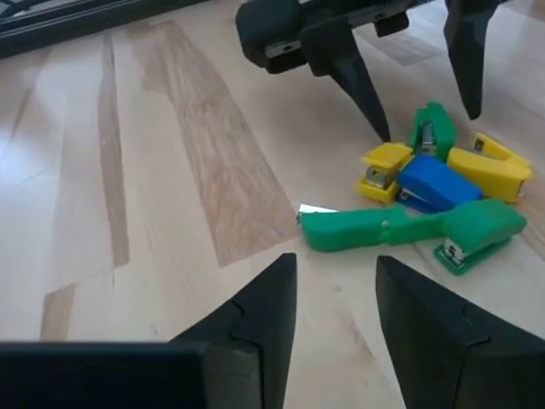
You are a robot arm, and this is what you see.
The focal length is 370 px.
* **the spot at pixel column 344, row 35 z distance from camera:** 8.1 in.
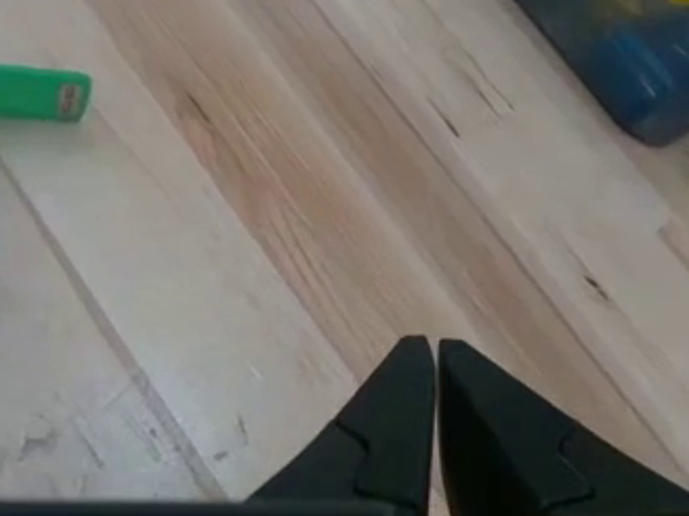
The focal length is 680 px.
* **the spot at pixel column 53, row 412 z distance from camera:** 5.5 in.
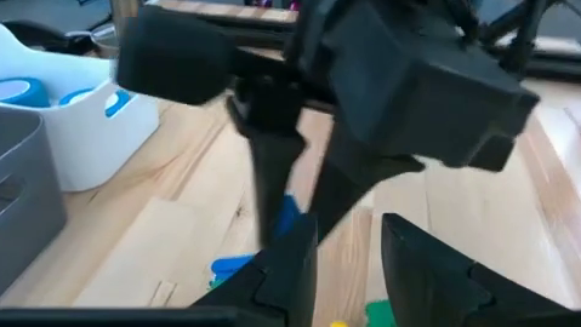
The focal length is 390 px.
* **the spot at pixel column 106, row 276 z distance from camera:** 10.2 in.
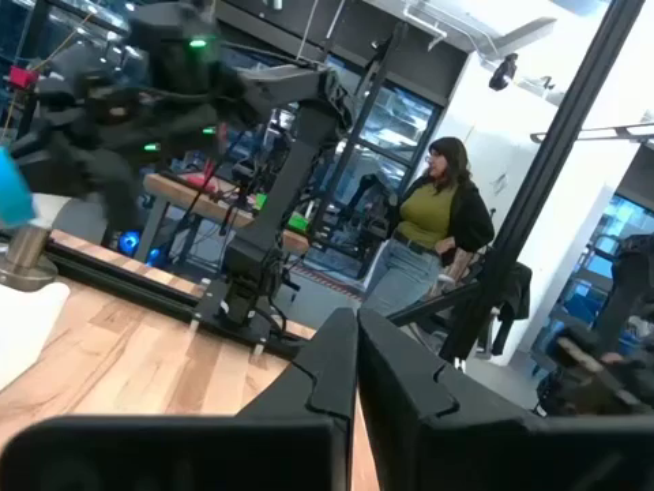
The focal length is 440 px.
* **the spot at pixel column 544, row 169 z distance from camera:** 26.3 in.
